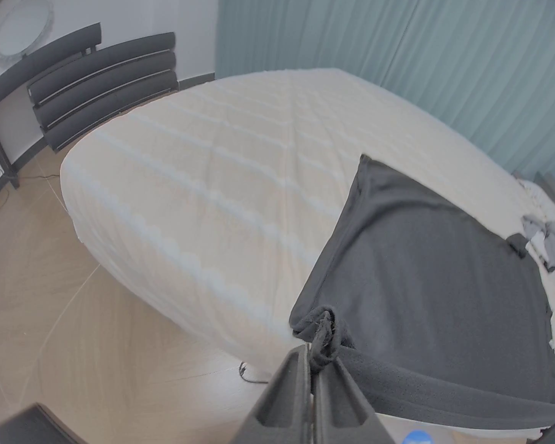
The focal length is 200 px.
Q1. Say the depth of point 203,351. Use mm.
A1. I'd say 464 mm.

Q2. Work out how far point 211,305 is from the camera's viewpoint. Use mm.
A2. Around 179 mm.

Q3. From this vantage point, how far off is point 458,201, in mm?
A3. It's 329 mm away.

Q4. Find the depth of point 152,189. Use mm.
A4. 230 mm from the camera.

